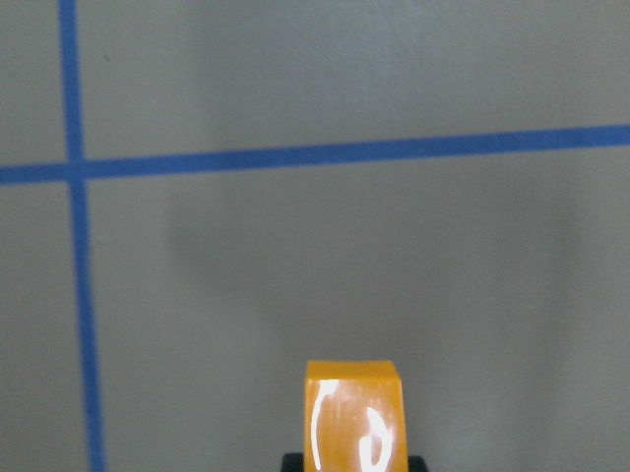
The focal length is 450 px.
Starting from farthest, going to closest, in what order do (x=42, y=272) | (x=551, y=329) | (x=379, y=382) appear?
(x=42, y=272)
(x=551, y=329)
(x=379, y=382)

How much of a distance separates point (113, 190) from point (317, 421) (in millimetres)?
164

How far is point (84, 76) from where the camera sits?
0.240 m

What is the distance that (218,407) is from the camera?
23.6 centimetres

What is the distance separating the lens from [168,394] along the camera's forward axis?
0.238 m

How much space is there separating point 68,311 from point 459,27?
248 mm

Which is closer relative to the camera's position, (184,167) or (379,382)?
(379,382)

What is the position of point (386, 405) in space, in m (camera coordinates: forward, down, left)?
(0.146, 0.055, -0.023)

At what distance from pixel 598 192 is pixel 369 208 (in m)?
0.110

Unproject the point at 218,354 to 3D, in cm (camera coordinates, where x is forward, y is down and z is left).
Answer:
(23.6, 6.2, 5.1)

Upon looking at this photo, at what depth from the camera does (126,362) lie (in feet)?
0.786

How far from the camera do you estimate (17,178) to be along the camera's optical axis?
24.3 centimetres

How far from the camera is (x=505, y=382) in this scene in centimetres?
22.4

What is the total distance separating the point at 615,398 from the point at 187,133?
0.251m

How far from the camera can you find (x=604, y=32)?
0.718 ft

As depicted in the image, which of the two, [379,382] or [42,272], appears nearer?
[379,382]

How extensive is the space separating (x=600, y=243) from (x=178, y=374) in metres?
0.221

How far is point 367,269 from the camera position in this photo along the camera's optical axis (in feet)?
0.752

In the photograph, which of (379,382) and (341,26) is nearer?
(379,382)

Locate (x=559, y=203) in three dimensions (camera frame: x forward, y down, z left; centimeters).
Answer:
(22.2, -1.5, -11.9)

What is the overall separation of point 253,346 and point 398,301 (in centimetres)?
7.7

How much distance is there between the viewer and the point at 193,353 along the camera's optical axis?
0.776ft

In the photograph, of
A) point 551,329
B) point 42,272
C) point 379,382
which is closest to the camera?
point 379,382
